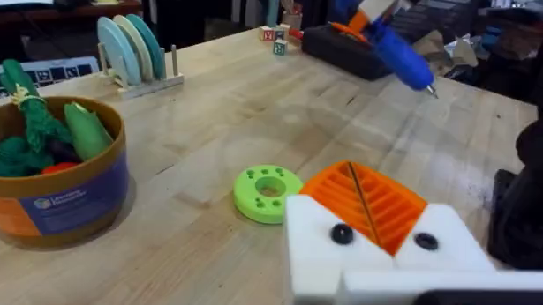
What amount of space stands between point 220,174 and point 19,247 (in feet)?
0.721

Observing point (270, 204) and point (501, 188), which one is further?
point (501, 188)

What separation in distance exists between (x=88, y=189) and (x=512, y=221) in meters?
0.472

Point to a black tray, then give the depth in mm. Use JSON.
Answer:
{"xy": [350, 47], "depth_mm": 776}

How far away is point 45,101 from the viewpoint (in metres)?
0.330

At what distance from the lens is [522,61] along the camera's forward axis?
1731 mm

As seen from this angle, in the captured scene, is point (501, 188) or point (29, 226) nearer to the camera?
point (29, 226)

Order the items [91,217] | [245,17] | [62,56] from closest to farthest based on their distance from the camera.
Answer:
[91,217] → [62,56] → [245,17]

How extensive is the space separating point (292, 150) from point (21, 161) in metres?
0.330

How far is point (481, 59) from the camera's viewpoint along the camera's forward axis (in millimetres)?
1793

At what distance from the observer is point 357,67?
2.528ft

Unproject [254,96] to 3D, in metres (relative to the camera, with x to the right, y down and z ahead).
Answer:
(-0.032, -0.109, 0.625)

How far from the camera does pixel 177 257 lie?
318 millimetres

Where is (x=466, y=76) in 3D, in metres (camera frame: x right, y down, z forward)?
(0.975, -0.381, 1.606)

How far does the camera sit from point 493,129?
64.6cm

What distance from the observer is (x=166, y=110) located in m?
0.542

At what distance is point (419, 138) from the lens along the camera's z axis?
57.4cm

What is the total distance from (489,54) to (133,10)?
185.4 cm
